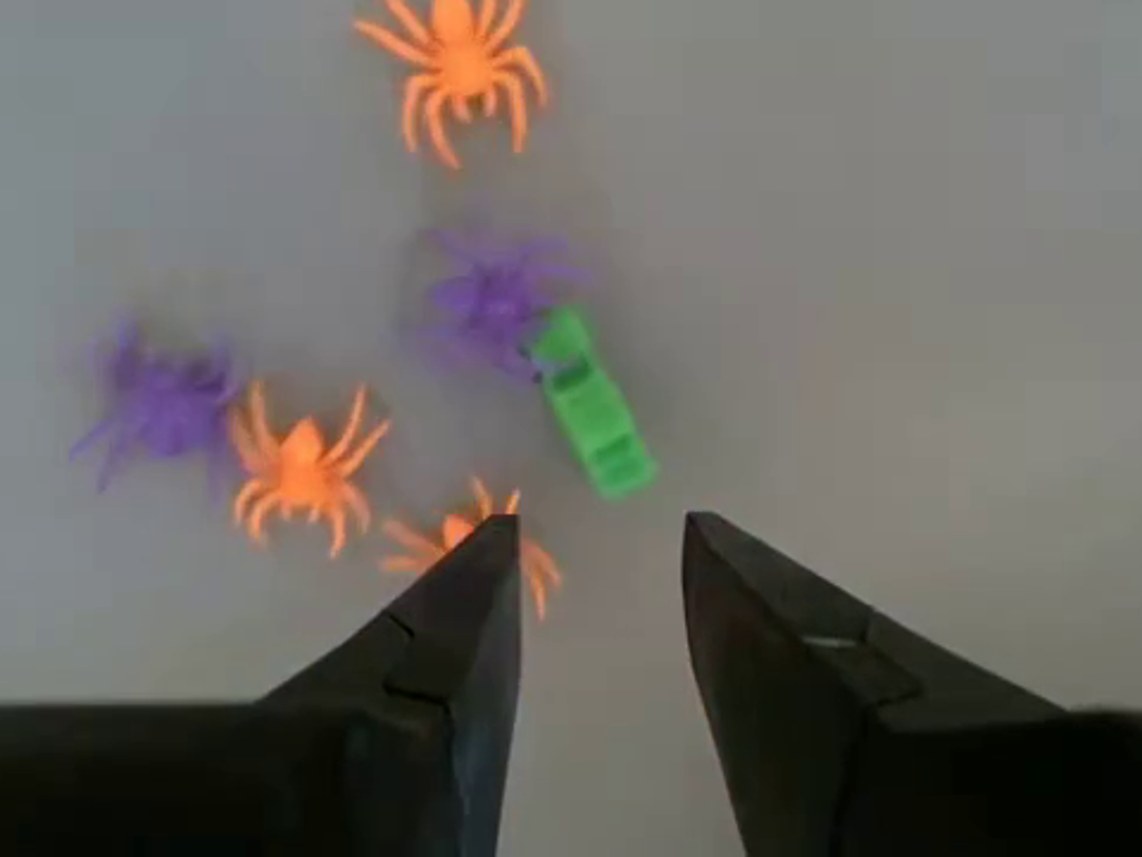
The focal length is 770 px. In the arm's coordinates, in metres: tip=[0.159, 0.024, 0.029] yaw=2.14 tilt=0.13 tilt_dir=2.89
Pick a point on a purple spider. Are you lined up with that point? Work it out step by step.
Purple spider: at (491, 301)
Where the gripper would land: (560, 460)
Error right in the picture ≈ -0.013 m
Error up in the picture ≈ 0.031 m
Picture right, in the arm's axes = (cos(yaw), sin(yaw)) = (cos(2.14), sin(2.14)) = (-0.539, 0.842)
Picture up, in the arm's axes = (-sin(yaw), cos(yaw)) = (-0.842, -0.539)
Move = error right × picture right + error up × picture up = -0.013 × (-0.539, 0.842) + 0.031 × (-0.842, -0.539) = (-0.019, -0.028) m
New position = tip + move = (0.159, 0.024) + (-0.019, -0.028) = (0.140, -0.004) m
Length of the move = √((-0.019)² + (-0.028)²) = 0.034 m
Lined up (within 0.02 m)? 0.034 ≥ 0.02, so no
